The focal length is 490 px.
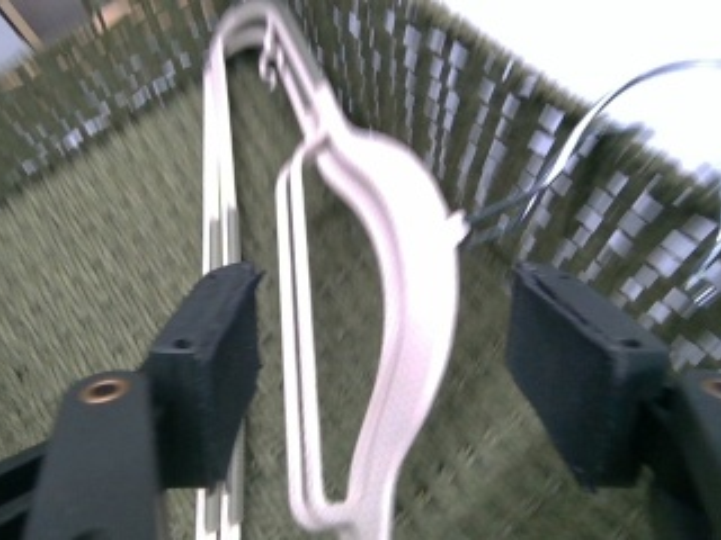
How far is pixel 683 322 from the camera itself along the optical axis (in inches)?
6.59

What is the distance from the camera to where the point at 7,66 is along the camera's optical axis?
0.811ft

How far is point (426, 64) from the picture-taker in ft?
0.616

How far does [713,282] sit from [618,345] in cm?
9.9

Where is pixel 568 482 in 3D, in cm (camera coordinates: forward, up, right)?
(20.3, -8.7, 8.5)

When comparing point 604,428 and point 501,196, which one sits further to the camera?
point 501,196

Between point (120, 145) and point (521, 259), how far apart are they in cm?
24.8

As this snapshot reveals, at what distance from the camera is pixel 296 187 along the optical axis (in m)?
0.277

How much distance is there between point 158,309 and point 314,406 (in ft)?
0.321

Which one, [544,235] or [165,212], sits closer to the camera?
[544,235]

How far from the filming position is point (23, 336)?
250 mm

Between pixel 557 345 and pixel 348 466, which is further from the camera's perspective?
pixel 348 466

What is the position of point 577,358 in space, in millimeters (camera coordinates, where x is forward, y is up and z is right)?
(81, -14, 35)

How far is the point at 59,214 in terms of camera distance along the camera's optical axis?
281 mm

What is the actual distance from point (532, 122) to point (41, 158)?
0.285 meters

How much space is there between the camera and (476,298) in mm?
242

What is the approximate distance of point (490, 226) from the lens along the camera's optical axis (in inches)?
9.10

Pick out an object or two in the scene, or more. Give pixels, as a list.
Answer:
- pale hanger (397, 259)
